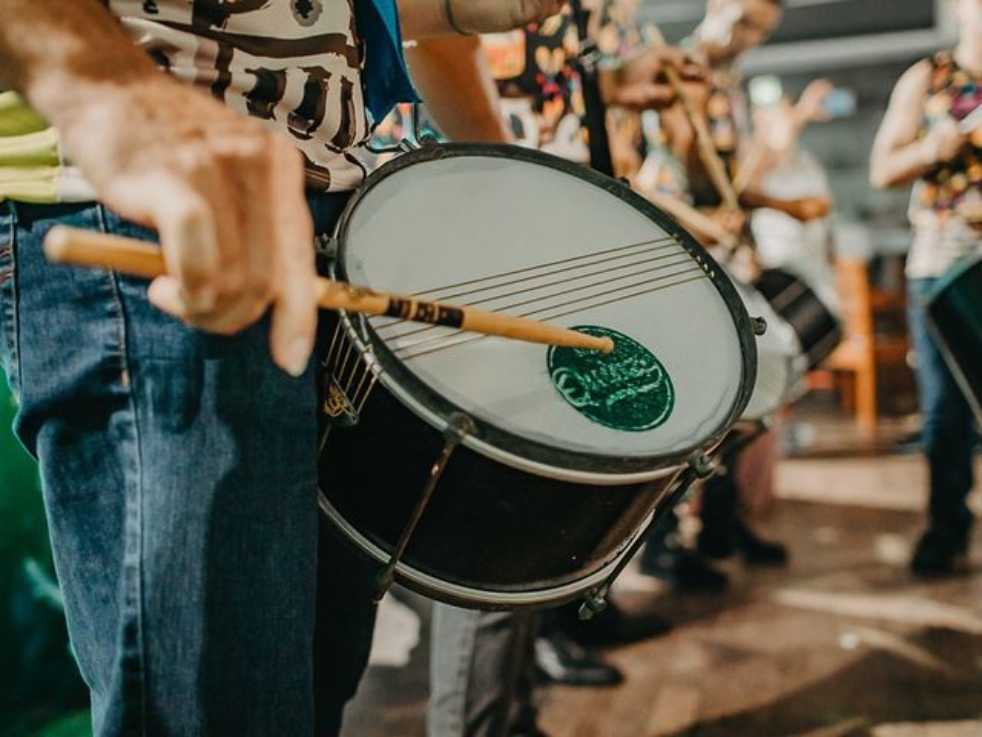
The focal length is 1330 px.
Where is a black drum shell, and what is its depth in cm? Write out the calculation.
Location: (476, 510)
Opposite edges: (319, 464), (623, 550)
Apparent size = √((623 - 319)² + (550 - 464)²) = 316 px
Actual size ≈ 24.7 cm
Depth = focal length × actual size / apparent size = 1330 × 24.7 / 316 = 104.0 cm
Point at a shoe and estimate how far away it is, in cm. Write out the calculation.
Location: (612, 627)
Opposite edges: (559, 625), (671, 625)
Apparent size = 671 - 559 = 112 px
Actual size ≈ 19.6 cm
Depth = focal length × actual size / apparent size = 1330 × 19.6 / 112 = 232.8 cm
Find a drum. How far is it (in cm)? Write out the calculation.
Location: (504, 407)
Opposite edges: (471, 605), (568, 163)
Apparent size = √((568 - 471)² + (605 - 163)²) = 453 px
Actual size ≈ 36.1 cm
Depth = focal length × actual size / apparent size = 1330 × 36.1 / 453 = 106.0 cm
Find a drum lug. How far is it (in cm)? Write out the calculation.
Location: (436, 472)
Opposite edges: (375, 601), (465, 415)
Apparent size = √((465 - 375)² + (601 - 415)²) = 207 px
Actual size ≈ 15.0 cm
Depth = focal length × actual size / apparent size = 1330 × 15.0 / 207 = 96.4 cm
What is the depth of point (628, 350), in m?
1.090
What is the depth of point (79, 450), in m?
0.930
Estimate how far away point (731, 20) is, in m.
2.752
